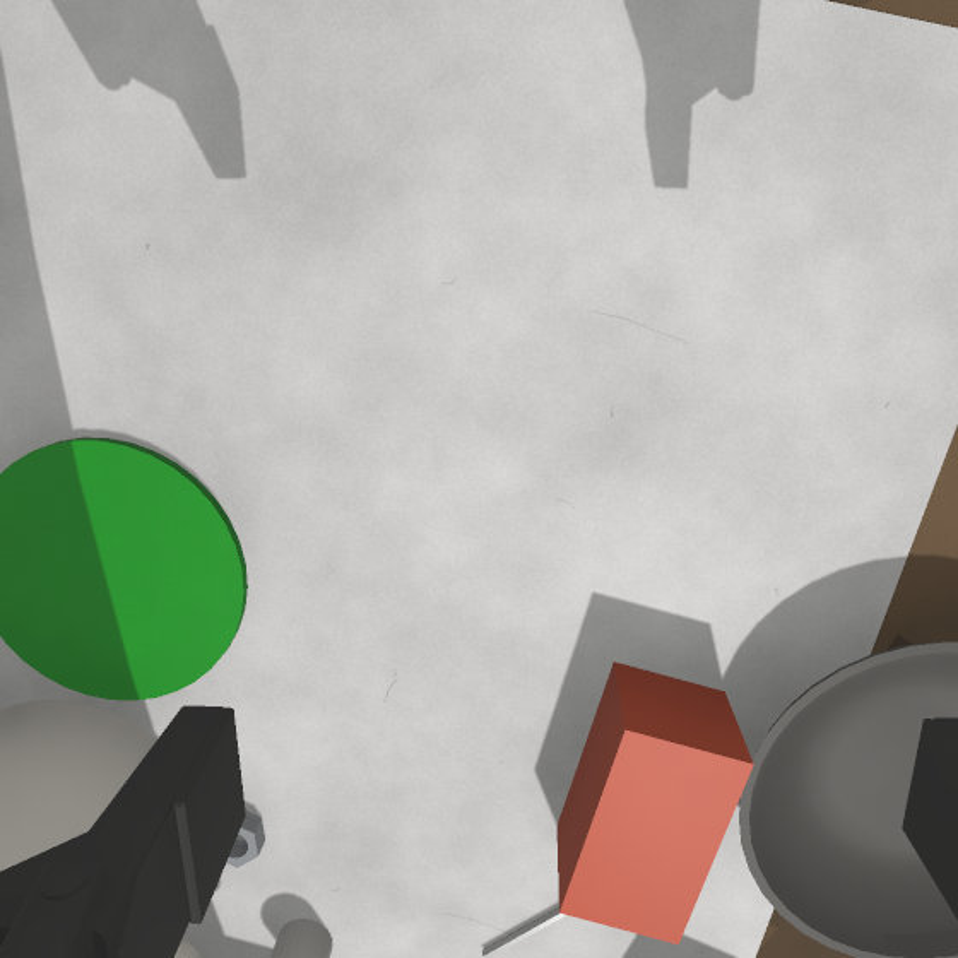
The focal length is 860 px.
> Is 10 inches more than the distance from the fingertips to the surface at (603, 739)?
yes
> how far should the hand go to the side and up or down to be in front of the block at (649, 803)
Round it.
1 inch right and 3 inches down
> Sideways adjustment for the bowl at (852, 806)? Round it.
4 inches right
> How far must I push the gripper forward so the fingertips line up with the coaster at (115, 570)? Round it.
5 inches
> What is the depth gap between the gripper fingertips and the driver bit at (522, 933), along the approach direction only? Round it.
5 inches
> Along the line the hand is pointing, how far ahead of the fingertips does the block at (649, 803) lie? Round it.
4 inches
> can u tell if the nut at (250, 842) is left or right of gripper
left
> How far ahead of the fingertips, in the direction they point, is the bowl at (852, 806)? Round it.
5 inches
